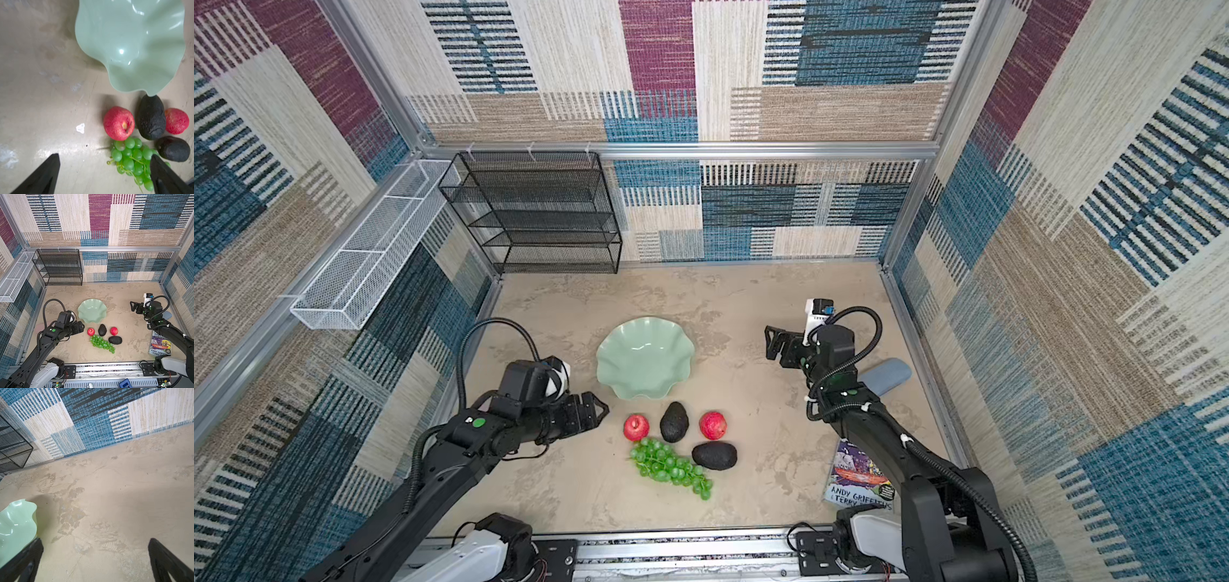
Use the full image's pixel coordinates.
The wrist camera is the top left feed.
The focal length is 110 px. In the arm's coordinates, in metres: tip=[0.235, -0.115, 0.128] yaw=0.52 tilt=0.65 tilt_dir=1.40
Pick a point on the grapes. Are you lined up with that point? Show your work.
Grapes: at (130, 161)
Going straight down, the gripper lands at: (73, 129)
Gap right in the image ~ 0.089 m
Gap up in the image ~ -0.053 m
Image right, in the arm's axes = (cos(yaw), sin(yaw)) = (cos(0.52), sin(0.52)) = (0.868, 0.497)
Image up, in the arm's axes = (-sin(yaw), cos(yaw)) = (-0.497, 0.868)
Move = gap right * image right + gap up * image up = 0.089 * (0.868, 0.497) + (-0.053) * (-0.497, 0.868) = (0.104, -0.002) m
Goal = tip + move = (0.235, -0.115) + (0.104, -0.002) = (0.339, -0.117) m
Distance to move = sqrt(0.104**2 + (-0.002)**2) = 0.104 m
Lined up (within 0.02 m)? 0.104 >= 0.02, so no
